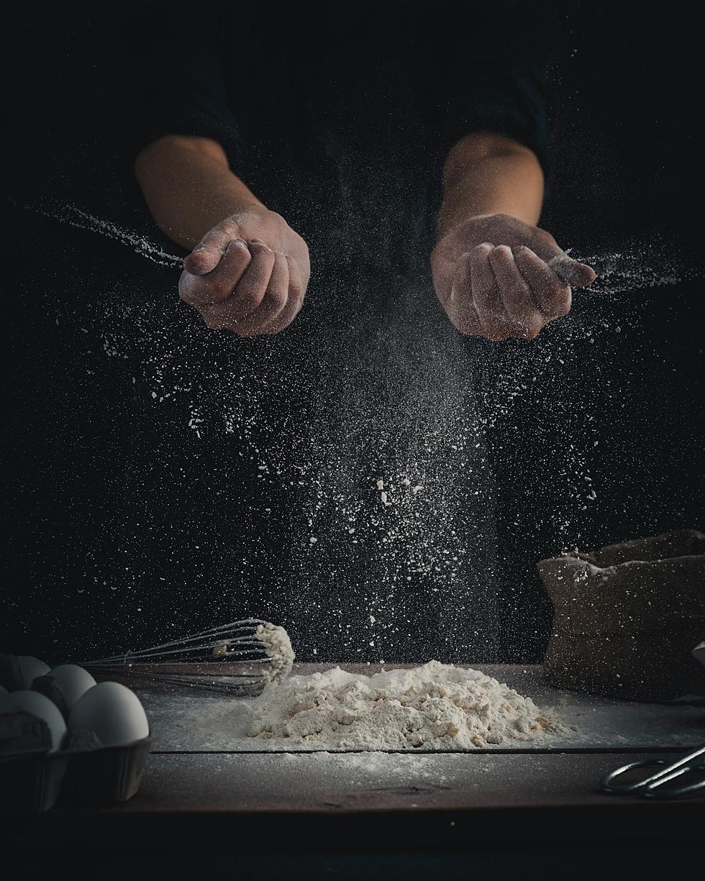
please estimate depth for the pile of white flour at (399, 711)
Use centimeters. 80.7
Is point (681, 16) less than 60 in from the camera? yes
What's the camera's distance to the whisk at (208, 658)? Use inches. 41.5
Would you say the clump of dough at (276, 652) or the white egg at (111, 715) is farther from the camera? clump of dough
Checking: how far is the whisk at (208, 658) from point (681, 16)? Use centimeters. 63.7
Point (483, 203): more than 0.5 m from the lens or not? yes
